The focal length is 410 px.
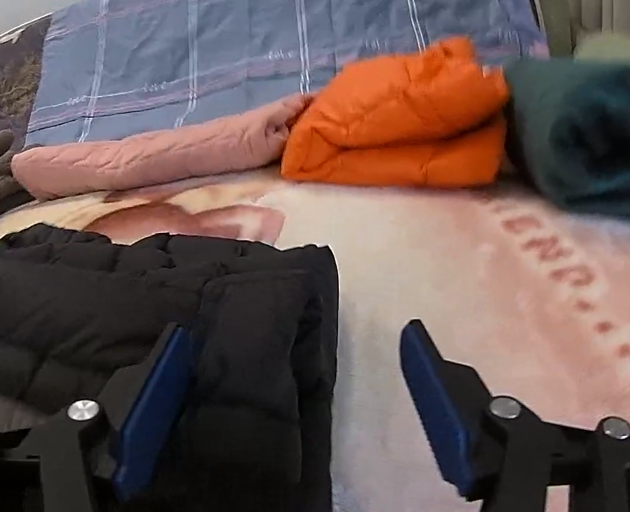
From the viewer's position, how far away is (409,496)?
0.16 meters

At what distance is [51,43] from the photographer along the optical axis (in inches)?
39.43

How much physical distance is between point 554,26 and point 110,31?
54.64 inches

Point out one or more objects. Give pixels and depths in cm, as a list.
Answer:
- pink plush blanket [568,324]: 20.5 cm
- black quilted puffer jacket [103,324]: 14.4 cm

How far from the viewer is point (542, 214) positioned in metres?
0.29

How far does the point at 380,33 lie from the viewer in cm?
94.0

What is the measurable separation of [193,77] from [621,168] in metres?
1.03

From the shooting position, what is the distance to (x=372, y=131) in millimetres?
353

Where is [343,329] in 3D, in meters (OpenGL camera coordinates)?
(0.017, -0.044, -0.242)

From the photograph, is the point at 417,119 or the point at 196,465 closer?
the point at 196,465

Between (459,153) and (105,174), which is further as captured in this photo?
(105,174)

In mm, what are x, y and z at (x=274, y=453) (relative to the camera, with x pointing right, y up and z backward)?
(-12, -60, -113)

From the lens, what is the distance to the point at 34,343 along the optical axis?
0.458 feet

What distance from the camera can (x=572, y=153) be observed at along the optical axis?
0.25m

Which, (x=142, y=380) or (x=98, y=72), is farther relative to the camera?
(x=98, y=72)

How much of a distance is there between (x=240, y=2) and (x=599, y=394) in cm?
117.1

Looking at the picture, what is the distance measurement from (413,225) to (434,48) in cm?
20.5

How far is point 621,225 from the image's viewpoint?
261 mm
